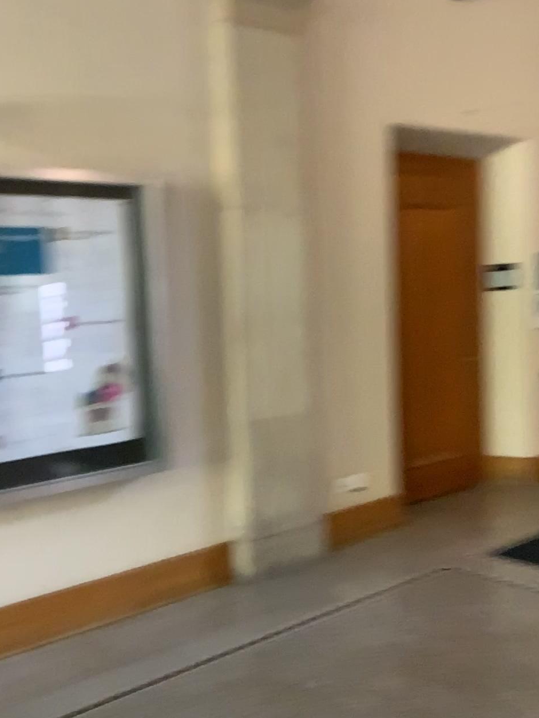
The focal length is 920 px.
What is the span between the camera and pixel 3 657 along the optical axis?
4218mm

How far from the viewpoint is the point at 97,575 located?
4.65 m

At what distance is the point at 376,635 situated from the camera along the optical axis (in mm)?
4244

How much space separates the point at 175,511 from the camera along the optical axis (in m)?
5.00

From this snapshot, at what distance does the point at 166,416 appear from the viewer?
492 centimetres

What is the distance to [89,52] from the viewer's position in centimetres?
454

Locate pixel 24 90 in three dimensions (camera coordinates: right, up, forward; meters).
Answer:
(-1.14, 1.25, 4.31)

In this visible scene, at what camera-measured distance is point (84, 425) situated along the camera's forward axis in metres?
4.51

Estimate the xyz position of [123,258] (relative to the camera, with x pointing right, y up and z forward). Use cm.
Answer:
(-74, 51, 469)

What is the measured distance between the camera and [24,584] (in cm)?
437

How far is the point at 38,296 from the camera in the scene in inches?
170

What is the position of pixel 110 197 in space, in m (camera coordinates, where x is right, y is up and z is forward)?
(-0.80, 0.81, 4.63)

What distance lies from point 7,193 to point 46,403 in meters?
0.99
